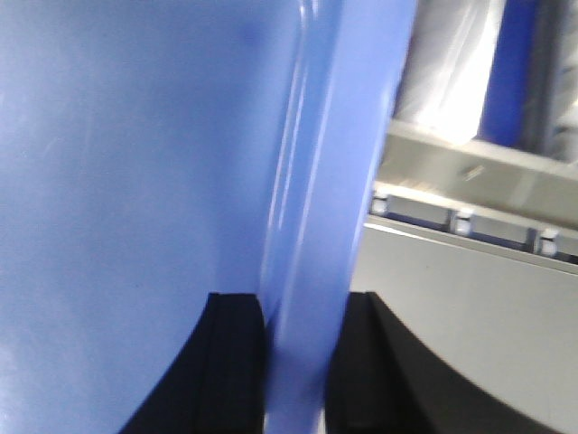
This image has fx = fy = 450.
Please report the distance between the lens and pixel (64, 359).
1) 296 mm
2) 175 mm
2
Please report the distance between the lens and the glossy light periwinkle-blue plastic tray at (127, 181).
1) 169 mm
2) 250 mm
1
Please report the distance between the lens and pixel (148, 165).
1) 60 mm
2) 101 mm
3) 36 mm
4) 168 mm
4
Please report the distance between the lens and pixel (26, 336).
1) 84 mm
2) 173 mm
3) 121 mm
2
